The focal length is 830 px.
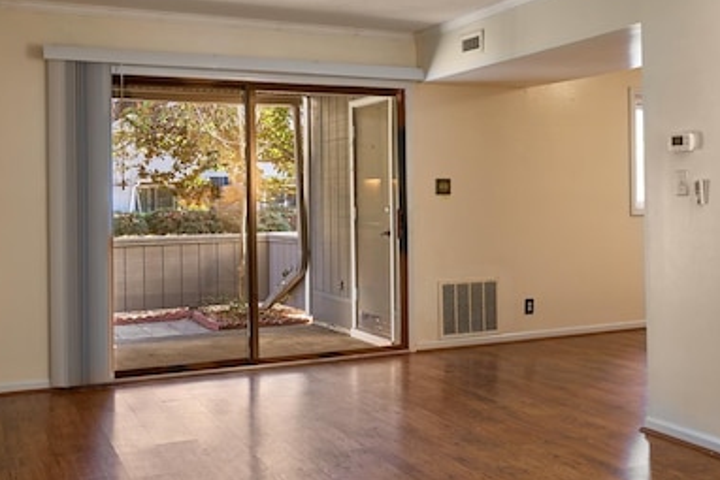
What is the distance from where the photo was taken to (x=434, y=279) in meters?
6.62

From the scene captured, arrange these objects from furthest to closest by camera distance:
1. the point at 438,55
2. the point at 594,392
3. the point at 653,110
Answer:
the point at 438,55 → the point at 594,392 → the point at 653,110

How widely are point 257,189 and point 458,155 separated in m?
1.66

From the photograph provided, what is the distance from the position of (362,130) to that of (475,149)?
3.10 ft

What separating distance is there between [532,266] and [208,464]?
381 centimetres

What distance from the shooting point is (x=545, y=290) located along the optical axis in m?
6.98

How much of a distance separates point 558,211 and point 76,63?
3987mm

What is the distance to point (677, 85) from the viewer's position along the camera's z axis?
157 inches

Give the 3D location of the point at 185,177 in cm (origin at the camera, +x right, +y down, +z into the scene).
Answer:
(-125, -45, 602)

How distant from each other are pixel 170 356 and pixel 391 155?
227 cm

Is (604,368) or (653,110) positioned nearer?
(653,110)

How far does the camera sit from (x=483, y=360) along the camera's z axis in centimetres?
614

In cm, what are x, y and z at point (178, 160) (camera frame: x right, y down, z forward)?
(-130, -57, 600)

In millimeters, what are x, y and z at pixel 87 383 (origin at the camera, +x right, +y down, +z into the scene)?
(-1762, 924, 5550)

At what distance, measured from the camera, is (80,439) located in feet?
14.2

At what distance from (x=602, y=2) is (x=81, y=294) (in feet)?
12.1

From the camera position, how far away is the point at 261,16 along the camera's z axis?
582cm

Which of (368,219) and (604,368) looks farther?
(368,219)

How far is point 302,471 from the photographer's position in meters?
3.73

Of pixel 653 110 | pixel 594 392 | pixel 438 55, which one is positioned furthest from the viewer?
pixel 438 55

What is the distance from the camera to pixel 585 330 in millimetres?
7088

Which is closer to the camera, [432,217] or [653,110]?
[653,110]

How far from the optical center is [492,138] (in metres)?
6.77
